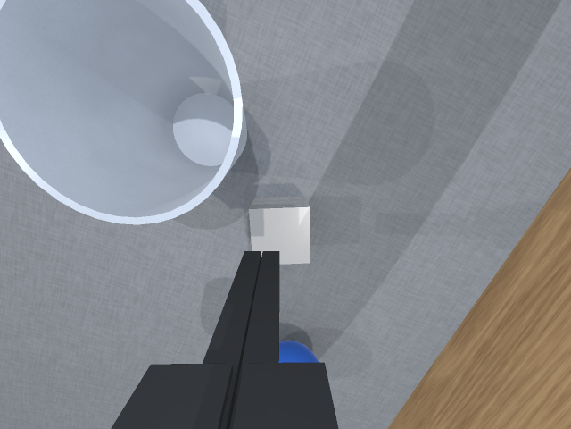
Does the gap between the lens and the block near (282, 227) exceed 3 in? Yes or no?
Yes
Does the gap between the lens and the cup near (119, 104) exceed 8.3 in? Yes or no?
No
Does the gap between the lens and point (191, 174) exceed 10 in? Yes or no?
No
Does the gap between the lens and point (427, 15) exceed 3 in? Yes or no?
Yes
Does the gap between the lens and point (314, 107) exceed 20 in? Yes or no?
No
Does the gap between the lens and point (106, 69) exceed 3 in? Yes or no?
Yes
